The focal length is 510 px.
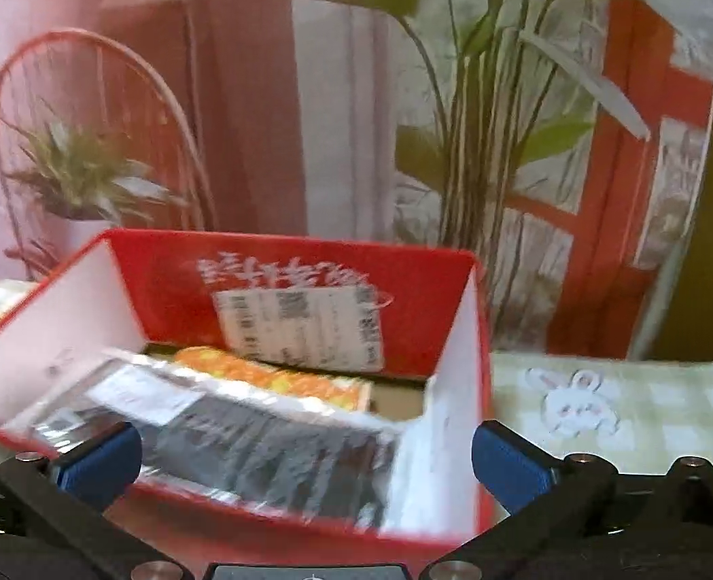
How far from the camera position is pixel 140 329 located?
1.425 ft

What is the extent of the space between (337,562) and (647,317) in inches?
17.17

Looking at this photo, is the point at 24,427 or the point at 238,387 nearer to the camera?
the point at 24,427

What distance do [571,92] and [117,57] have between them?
46.2cm

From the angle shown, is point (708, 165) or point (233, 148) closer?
point (708, 165)

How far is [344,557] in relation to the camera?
0.174m

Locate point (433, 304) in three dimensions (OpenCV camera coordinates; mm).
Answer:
(56, 10, 370)

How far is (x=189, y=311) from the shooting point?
41.4cm

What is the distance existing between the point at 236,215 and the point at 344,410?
29.3 centimetres

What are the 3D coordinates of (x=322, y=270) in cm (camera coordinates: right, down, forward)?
(-2.5, -1.4, 37.3)

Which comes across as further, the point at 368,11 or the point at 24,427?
the point at 368,11

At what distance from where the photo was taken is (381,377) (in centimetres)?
42.0

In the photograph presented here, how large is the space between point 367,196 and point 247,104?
0.155 m

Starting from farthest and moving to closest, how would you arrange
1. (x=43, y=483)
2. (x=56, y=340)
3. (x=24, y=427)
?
(x=56, y=340)
(x=24, y=427)
(x=43, y=483)

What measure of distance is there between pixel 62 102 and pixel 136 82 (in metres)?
0.134

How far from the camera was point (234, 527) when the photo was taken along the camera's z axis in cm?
17.9

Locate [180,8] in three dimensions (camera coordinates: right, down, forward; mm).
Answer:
(-168, -282, 429)

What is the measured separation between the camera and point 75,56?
490 millimetres

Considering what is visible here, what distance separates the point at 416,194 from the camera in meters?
0.511

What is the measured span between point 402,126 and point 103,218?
390 mm

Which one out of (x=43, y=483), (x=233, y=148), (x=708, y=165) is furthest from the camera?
(x=233, y=148)

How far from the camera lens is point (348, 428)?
33.5 cm

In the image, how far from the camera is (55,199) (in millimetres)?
605
